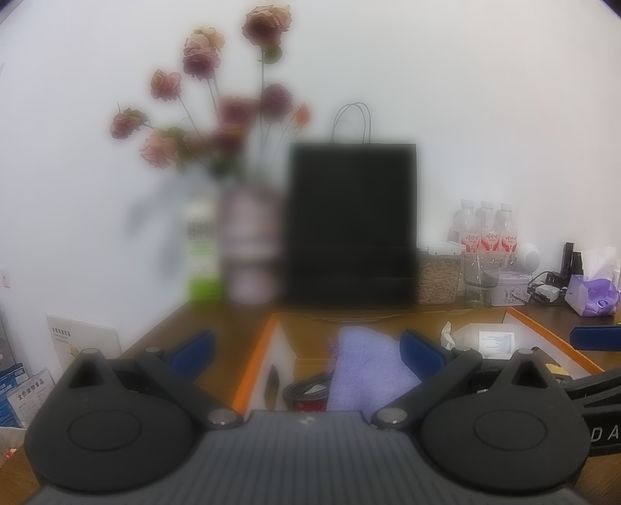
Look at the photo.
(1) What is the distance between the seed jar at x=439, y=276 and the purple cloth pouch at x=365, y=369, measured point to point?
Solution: roughly 16.1 inches
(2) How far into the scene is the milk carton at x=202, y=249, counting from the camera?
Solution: roughly 23.3 inches
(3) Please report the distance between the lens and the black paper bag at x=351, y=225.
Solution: roughly 21.7 inches
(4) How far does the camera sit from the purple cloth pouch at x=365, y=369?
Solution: roughly 8.7 inches
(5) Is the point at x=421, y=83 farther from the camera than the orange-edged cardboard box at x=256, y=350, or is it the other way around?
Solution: the point at x=421, y=83
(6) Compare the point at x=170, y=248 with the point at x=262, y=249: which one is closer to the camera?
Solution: the point at x=262, y=249
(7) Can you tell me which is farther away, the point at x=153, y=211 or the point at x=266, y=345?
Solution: the point at x=153, y=211
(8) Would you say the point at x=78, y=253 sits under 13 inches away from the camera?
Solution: no
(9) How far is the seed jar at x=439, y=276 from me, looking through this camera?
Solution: roughly 22.0 inches
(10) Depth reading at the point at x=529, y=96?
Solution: roughly 21.6 inches
